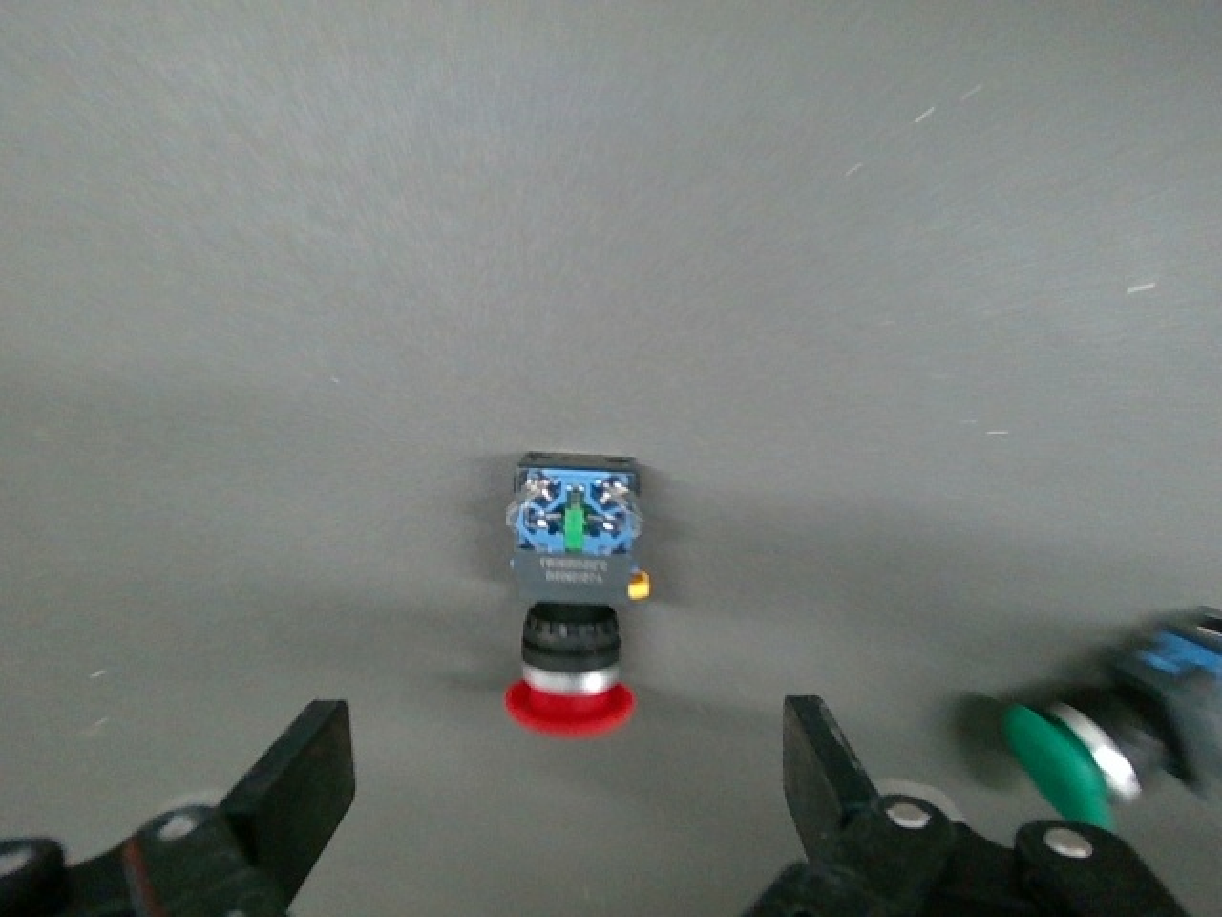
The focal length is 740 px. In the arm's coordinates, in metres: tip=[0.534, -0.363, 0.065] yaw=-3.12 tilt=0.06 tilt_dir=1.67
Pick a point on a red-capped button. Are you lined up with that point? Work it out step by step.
Red-capped button: at (569, 581)
Spot straight below the gripper: (579, 665)
Offset right in the picture ≈ -0.002 m
Offset up in the picture ≈ 0.024 m
Picture right, in the arm's axes = (cos(yaw), sin(yaw)) = (cos(-3.12), sin(-3.12)) = (-1.000, -0.022)
Picture up, in the arm's axes = (-sin(yaw), cos(yaw)) = (0.022, -1.000)
Move = offset right × picture right + offset up × picture up = -0.002 × (-1.000, -0.022) + 0.024 × (0.022, -1.000) = (0.003, -0.024) m
Target = tip + move = (0.534, -0.363) + (0.003, -0.024) = (0.537, -0.387) m
Distance to move = √(0.003² + (-0.024)²) = 0.024 m
Lined up (within 0.02 m)? 0.024 ≥ 0.02, so no
